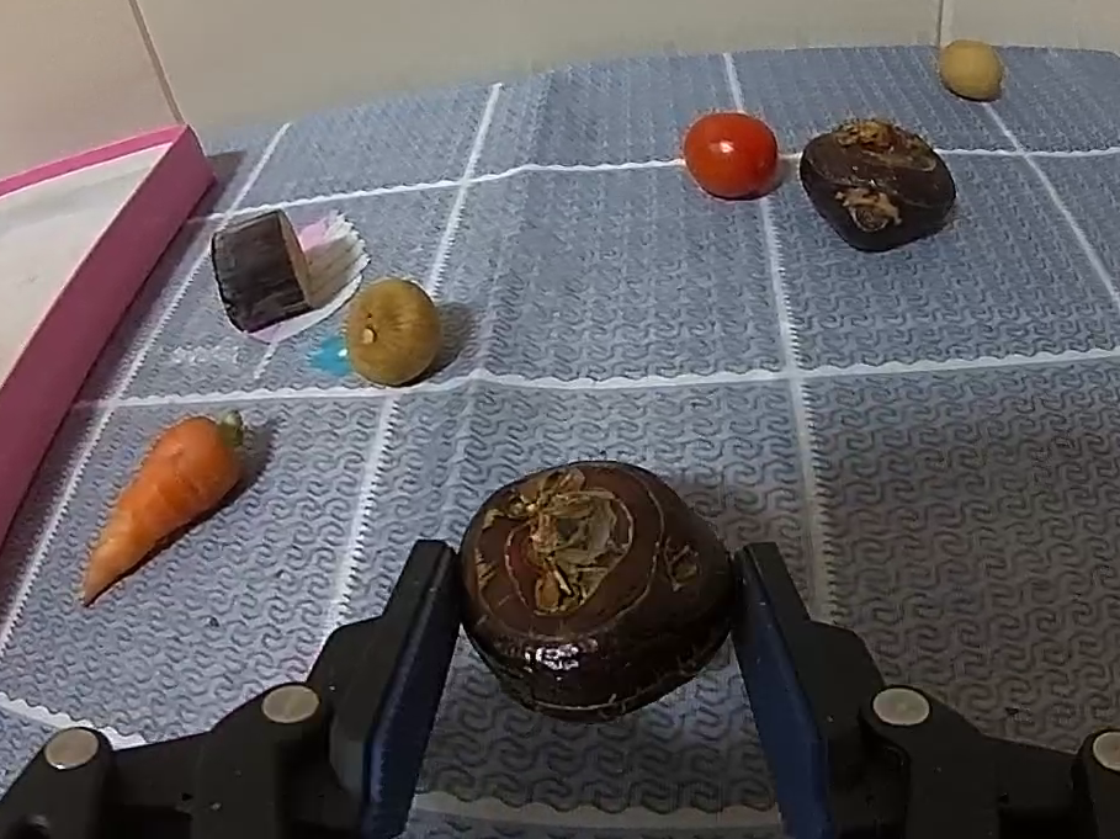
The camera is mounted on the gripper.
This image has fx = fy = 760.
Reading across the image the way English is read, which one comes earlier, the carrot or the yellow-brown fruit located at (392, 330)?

the carrot

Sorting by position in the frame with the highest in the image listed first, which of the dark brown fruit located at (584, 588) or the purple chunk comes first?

the purple chunk

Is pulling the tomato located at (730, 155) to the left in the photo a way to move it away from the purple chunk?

no

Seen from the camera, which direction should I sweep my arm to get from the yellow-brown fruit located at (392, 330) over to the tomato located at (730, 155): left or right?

right

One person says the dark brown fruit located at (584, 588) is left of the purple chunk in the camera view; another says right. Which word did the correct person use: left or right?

right

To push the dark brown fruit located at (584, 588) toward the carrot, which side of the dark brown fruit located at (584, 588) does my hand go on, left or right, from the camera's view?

right

